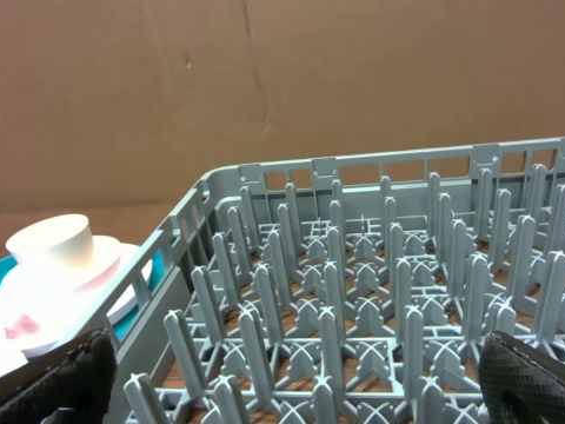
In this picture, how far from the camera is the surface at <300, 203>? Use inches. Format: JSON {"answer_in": 19.6}
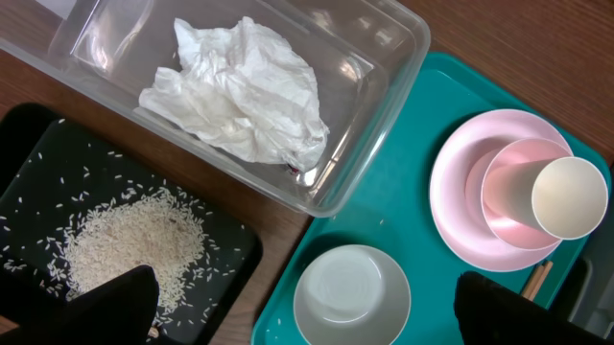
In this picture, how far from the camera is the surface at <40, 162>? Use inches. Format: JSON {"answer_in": 12.6}
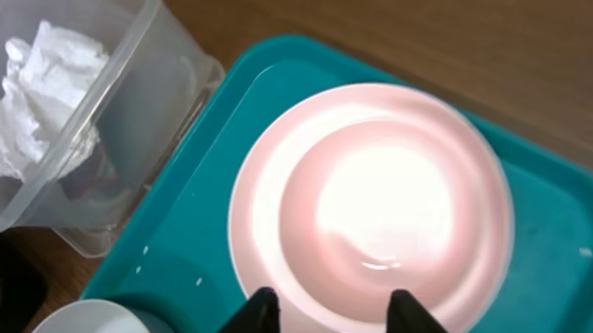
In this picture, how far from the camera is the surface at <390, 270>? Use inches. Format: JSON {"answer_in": 10.9}
